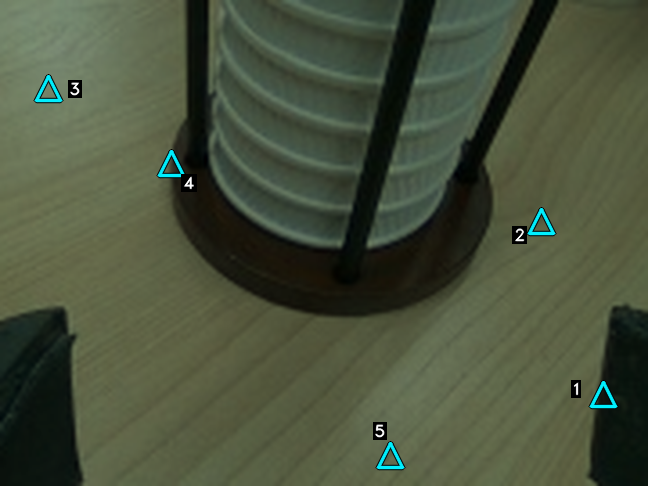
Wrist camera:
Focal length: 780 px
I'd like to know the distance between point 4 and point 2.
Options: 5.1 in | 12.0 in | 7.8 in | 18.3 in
5.1 in
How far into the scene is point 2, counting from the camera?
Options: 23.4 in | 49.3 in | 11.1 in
11.1 in
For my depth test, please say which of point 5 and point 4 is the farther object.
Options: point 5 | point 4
point 4
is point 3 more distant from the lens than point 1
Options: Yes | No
Yes
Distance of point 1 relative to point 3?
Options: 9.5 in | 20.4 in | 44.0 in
9.5 in
